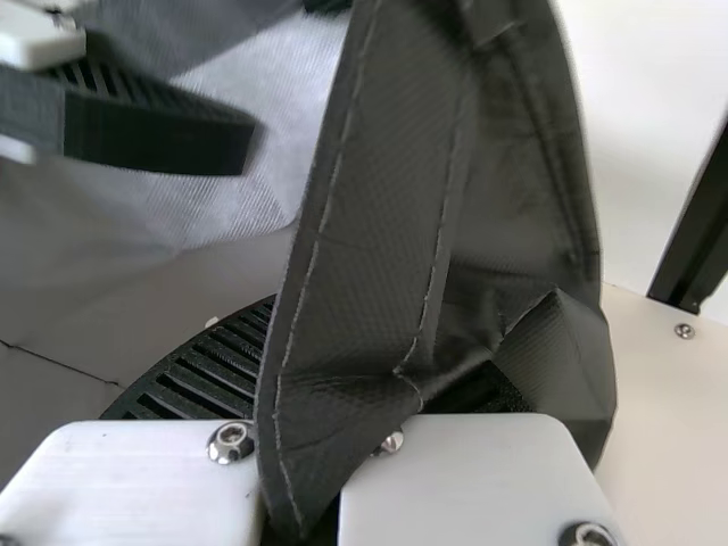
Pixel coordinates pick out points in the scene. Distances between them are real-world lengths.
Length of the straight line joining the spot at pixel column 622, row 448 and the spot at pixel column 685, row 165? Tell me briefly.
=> 21.0 cm or so.
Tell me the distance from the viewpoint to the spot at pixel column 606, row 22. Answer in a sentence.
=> It's 24.0 cm away.
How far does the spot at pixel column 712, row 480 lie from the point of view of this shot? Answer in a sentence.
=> I'd estimate 31.1 cm.
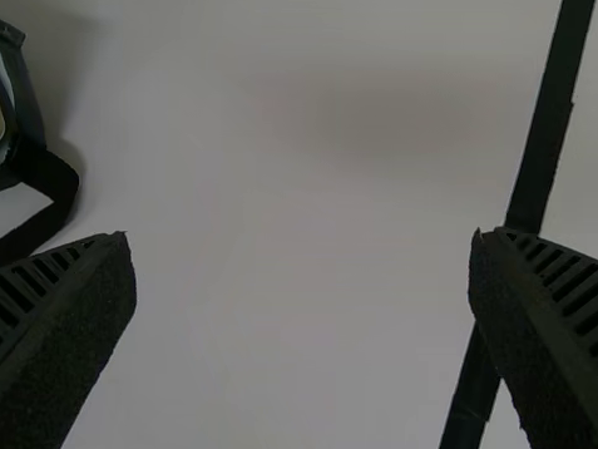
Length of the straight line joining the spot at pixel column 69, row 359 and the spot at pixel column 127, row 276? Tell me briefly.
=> 2.9 cm or so.
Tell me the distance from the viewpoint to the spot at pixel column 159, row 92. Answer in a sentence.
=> It's 34.0 cm away.
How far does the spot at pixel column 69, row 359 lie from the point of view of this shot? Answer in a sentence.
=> I'd estimate 8.8 cm.
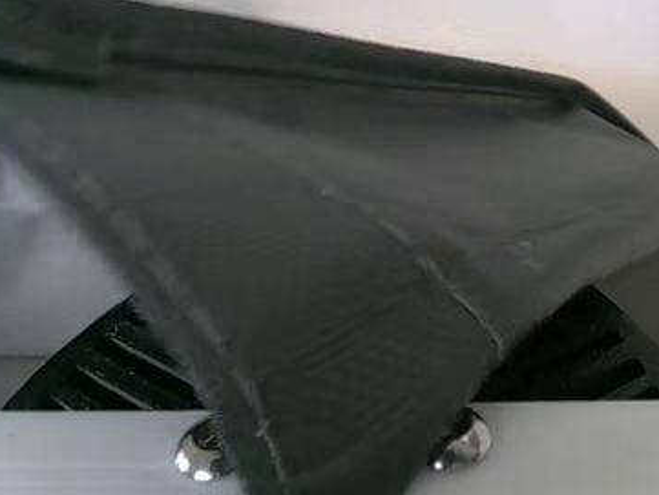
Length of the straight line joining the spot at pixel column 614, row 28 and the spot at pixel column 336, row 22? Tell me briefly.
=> 30.2 cm or so.
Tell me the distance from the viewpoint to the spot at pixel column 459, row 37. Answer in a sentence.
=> It's 64.0 cm away.
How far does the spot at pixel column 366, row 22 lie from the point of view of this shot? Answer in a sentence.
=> I'd estimate 69.9 cm.
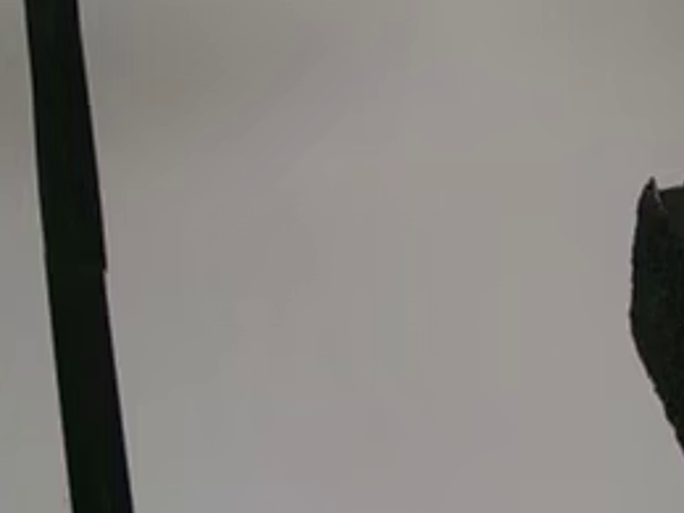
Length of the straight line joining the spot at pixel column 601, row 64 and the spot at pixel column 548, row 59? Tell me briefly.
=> 2.2 cm or so.
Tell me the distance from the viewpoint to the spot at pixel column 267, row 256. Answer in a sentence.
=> It's 36.2 cm away.
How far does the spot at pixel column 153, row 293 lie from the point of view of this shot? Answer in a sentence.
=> I'd estimate 35.2 cm.
